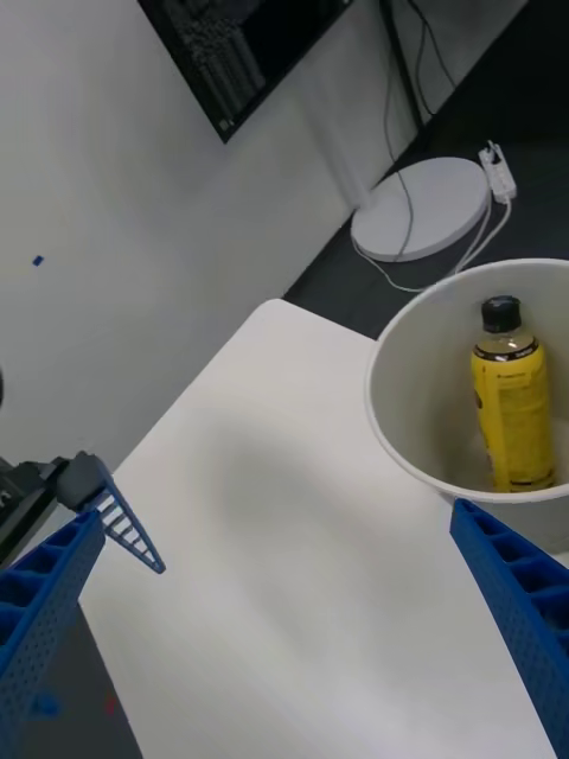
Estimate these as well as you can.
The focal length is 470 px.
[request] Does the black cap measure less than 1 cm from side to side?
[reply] no
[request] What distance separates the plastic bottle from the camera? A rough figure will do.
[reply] about 40 cm
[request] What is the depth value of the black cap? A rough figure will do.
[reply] about 39 cm
